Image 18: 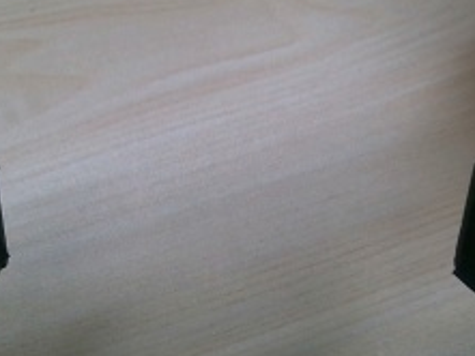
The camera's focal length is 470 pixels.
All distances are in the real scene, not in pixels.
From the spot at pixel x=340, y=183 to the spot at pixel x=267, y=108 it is three centimetres.
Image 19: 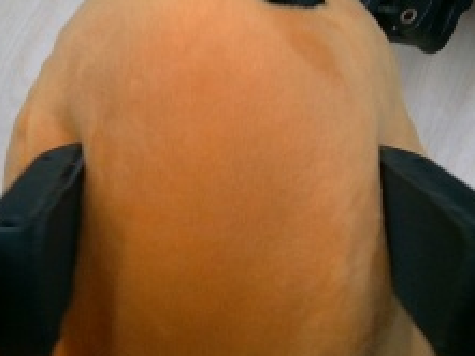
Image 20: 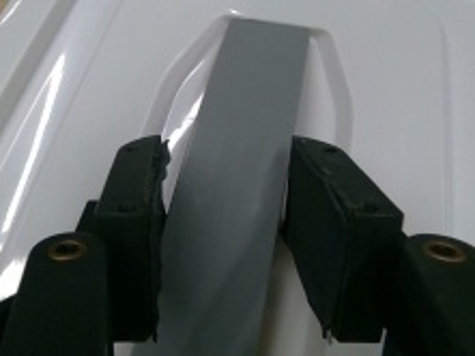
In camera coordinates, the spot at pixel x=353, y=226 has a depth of eight centimetres.
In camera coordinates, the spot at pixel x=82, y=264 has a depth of seven centimetres.
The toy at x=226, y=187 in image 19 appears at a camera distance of eight centimetres.
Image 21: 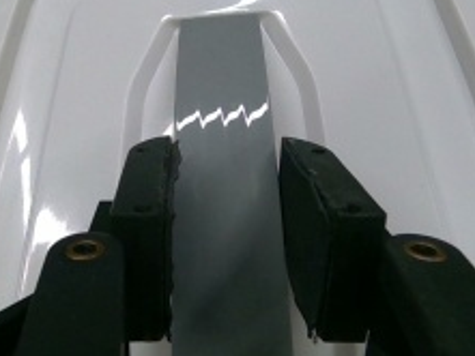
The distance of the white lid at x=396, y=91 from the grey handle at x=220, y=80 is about five centimetres.
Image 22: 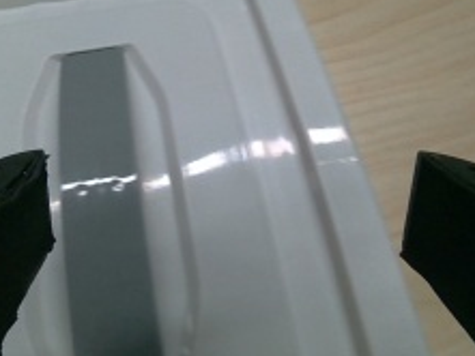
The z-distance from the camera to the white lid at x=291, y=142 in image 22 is eighteen centimetres.
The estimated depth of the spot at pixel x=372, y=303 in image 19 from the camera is nine centimetres.
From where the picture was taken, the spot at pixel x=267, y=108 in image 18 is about fifteen centimetres away.
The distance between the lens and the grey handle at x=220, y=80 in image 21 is thirteen centimetres.
